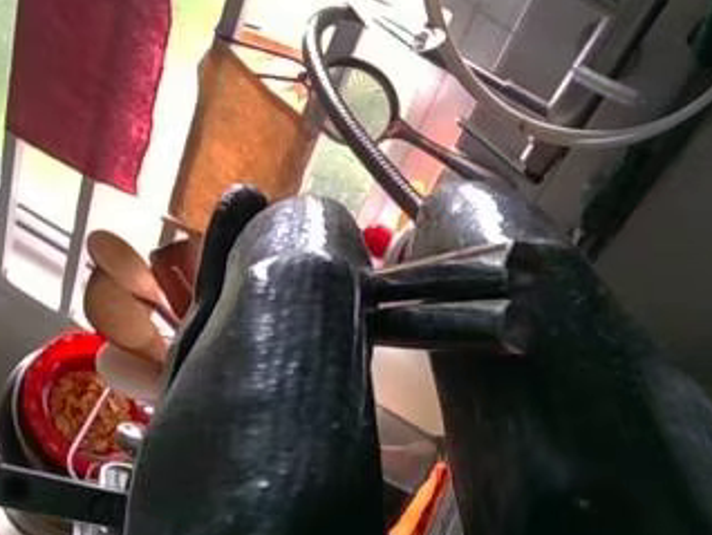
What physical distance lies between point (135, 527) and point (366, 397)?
0.02m

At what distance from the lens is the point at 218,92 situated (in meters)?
0.82

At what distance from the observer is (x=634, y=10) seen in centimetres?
57.7

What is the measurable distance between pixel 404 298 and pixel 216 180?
2.660 feet

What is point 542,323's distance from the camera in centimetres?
6.6

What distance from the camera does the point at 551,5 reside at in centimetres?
62.7

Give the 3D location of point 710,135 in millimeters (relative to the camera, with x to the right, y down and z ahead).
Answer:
(227, -85, 578)

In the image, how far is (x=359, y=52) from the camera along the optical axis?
29.56 inches

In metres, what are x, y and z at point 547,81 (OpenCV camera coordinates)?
(0.139, -0.135, 0.651)

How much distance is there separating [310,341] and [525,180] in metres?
0.65

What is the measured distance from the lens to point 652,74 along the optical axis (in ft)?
1.93

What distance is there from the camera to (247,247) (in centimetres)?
7.9

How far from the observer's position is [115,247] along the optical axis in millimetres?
919

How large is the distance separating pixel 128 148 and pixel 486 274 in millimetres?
875

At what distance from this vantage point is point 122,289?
90.1 centimetres

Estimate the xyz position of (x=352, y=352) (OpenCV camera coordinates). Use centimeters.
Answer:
(0.0, 0.6, 6.7)
